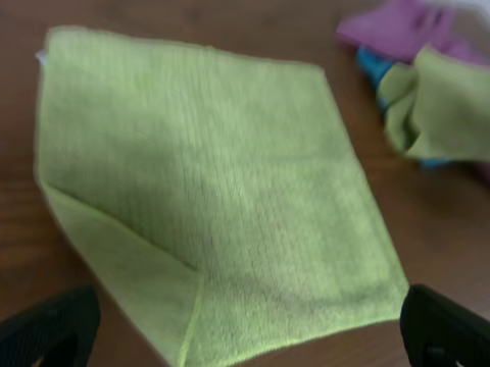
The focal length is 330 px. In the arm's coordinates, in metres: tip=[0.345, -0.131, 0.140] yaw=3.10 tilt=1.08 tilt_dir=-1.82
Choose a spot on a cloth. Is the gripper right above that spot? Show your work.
Cloth: at (200, 174)
Going straight down, the gripper lands at: (160, 354)
Offset right in the picture ≈ 0.012 m
Offset up in the picture ≈ 0.140 m
Picture right, in the arm's axes = (cos(yaw), sin(yaw)) = (cos(3.10), sin(3.10)) = (-0.999, 0.042)
Picture up, in the arm's axes = (-sin(yaw), cos(yaw)) = (-0.042, -0.999)
Move = offset right × picture right + offset up × picture up = 0.012 × (-0.999, 0.042) + 0.140 × (-0.042, -0.999) = (-0.018, -0.139) m
Target = tip + move = (0.345, -0.131) + (-0.018, -0.139) = (0.327, -0.270) m
Distance to move = √((-0.018)² + (-0.139)²) = 0.140 m
Lined up (within 0.02 m)? 0.140 ≥ 0.02, so no
